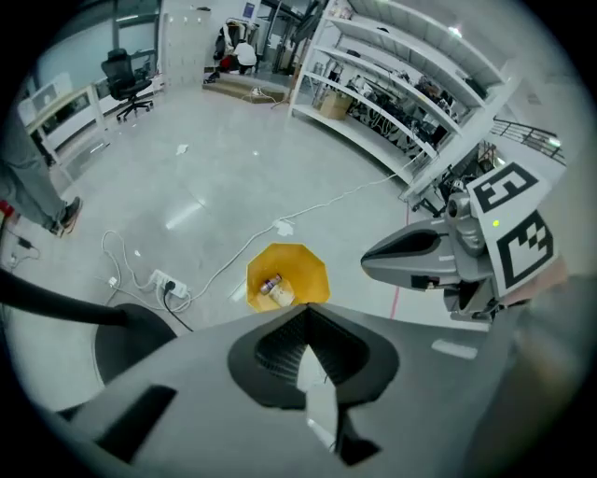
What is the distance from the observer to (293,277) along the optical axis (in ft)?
1.951

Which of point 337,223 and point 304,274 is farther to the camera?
point 337,223

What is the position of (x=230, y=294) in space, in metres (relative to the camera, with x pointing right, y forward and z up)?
(-0.304, 0.521, -0.250)

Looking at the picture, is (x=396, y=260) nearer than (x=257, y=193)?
Yes

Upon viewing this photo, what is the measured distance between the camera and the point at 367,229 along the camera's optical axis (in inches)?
38.58

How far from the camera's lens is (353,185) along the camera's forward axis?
3.940ft

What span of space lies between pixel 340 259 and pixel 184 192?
984 mm

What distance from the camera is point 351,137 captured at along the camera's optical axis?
1.508m

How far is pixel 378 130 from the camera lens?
5.510 feet

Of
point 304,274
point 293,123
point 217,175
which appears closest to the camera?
point 304,274

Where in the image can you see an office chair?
[122,70]

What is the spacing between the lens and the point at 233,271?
57.0cm

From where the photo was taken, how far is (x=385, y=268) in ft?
0.447

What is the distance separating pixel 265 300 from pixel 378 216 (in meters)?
1.053

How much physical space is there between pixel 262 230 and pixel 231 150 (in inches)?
30.12

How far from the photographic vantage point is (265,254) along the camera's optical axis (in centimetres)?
39.1

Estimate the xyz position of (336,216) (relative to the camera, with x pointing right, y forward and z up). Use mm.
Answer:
(216, 932, 123)

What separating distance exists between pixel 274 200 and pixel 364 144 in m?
1.464
